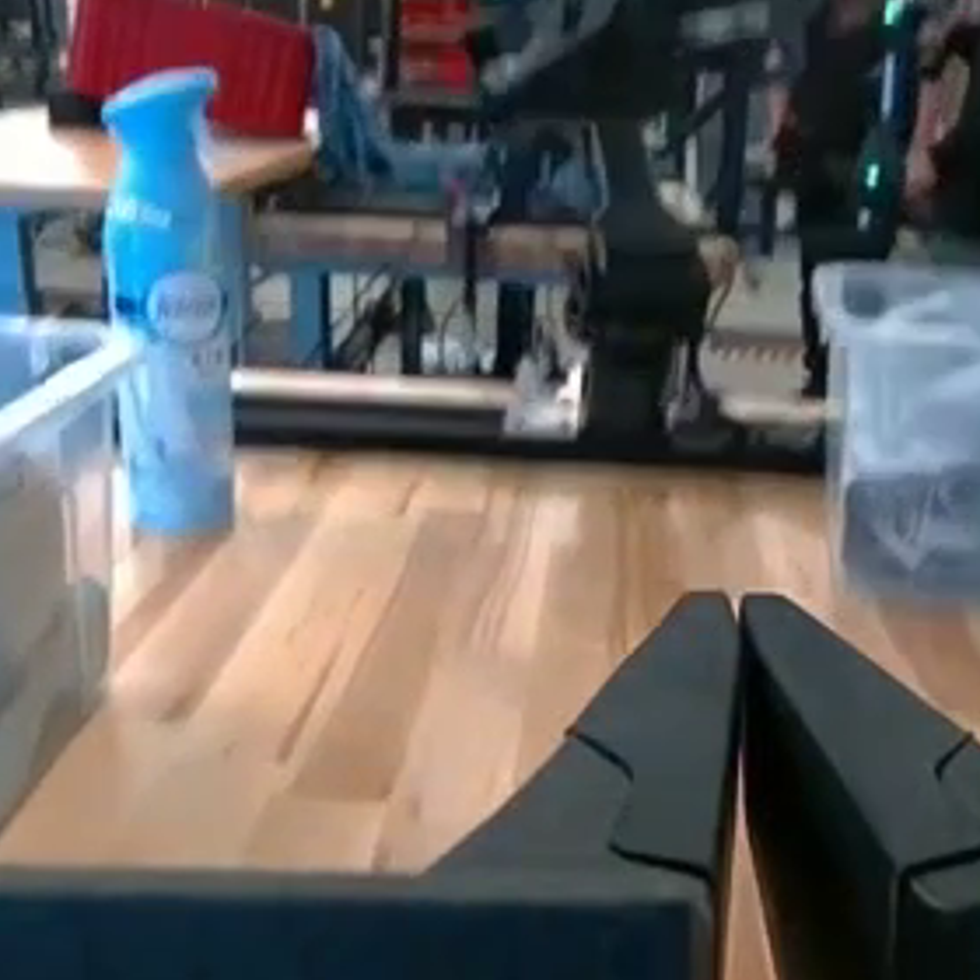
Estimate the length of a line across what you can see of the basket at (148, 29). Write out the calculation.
Actual size ≈ 42.4 cm
Edges: (75, 32), (310, 87)
Size in pixels = √((310 − 75)² + (87 − 32)²) = 241 px
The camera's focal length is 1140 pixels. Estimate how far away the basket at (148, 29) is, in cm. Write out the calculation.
Depth = focal length × actual size ÷ size in pixels = 1140 × 42.4 ÷ 241 = 200.6 cm
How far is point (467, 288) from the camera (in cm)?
177.9
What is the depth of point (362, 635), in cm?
54.0
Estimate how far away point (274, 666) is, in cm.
50.7
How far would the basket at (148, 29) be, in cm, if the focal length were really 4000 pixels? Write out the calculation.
Depth = focal length × actual size ÷ size in pixels = 4000 × 42.4 ÷ 241 = 703.7 cm
